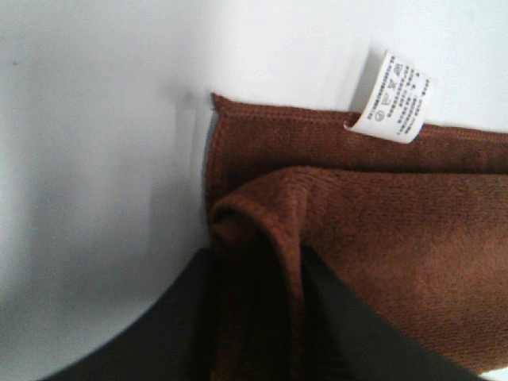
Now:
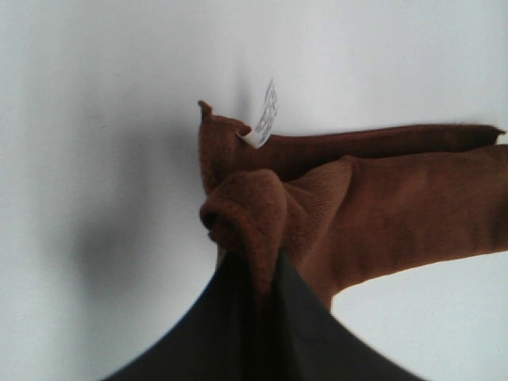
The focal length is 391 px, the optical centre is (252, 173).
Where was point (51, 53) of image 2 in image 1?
out of view
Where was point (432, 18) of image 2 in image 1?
out of view
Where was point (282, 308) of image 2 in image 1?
on the gripper
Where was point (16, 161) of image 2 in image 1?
out of view
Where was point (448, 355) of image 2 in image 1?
out of view
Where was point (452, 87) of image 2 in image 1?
out of view
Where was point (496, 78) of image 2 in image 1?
out of view
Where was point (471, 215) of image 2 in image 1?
out of view
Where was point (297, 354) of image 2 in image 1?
on the gripper
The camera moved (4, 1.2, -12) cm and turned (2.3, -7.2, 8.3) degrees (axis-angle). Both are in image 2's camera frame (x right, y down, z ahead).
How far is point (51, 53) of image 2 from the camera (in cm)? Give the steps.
Same point in image 1: out of view, so can't triangulate
Depth by eye ≈ 22.0 cm
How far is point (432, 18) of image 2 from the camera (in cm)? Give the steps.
Same point in image 1: out of view, so can't triangulate
Depth by eye ≈ 31.0 cm
